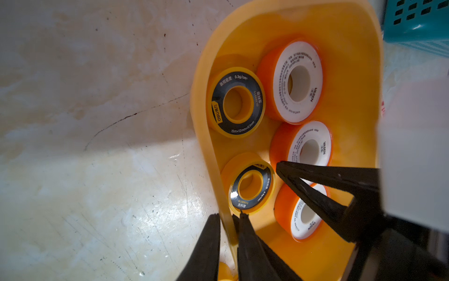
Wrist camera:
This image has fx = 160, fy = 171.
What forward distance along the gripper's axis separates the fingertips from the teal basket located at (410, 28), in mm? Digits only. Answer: 175
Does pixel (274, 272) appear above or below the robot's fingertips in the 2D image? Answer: below
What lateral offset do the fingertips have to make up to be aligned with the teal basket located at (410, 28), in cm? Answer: right by 23.8
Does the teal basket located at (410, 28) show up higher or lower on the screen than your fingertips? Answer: higher
